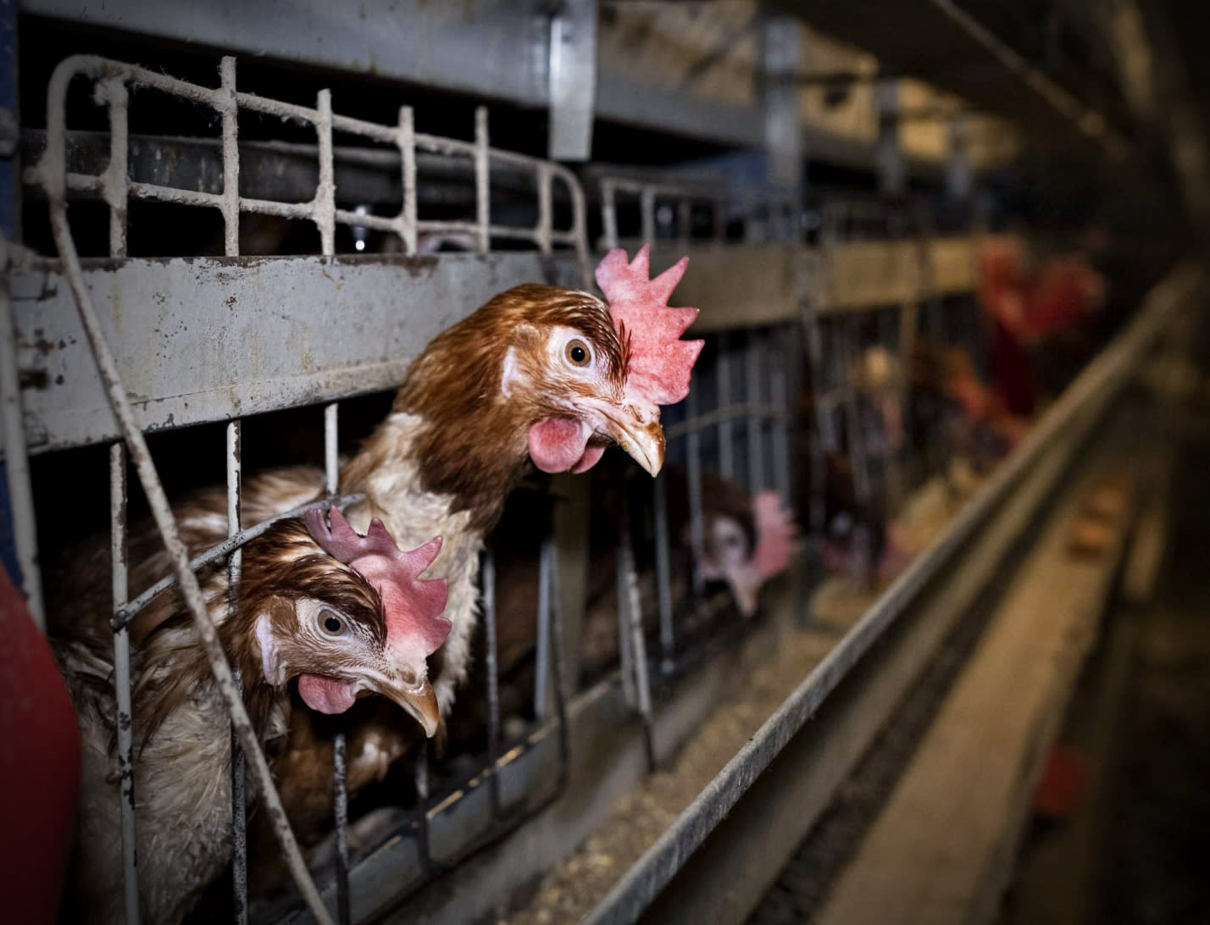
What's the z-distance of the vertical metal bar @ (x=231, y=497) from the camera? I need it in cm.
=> 45.6
